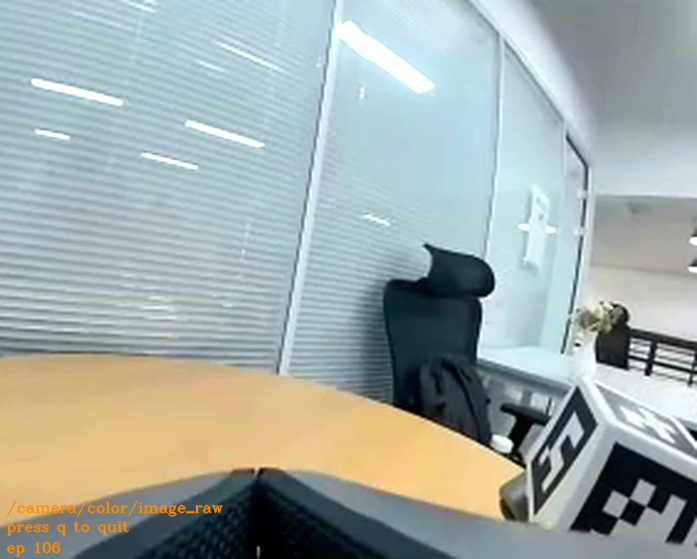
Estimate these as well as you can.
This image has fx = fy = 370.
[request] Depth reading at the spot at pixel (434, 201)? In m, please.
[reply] 1.43m
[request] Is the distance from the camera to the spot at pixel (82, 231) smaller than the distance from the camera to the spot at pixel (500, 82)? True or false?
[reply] True
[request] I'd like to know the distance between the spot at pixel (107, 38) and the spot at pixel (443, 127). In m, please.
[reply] 1.21m
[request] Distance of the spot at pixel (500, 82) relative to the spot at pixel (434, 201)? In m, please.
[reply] 0.89m
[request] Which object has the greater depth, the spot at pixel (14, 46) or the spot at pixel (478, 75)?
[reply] The spot at pixel (478, 75)
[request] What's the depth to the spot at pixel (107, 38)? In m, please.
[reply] 0.60m
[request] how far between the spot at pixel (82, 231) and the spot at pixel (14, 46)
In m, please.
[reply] 0.42m
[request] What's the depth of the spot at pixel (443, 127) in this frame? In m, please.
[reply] 1.44m
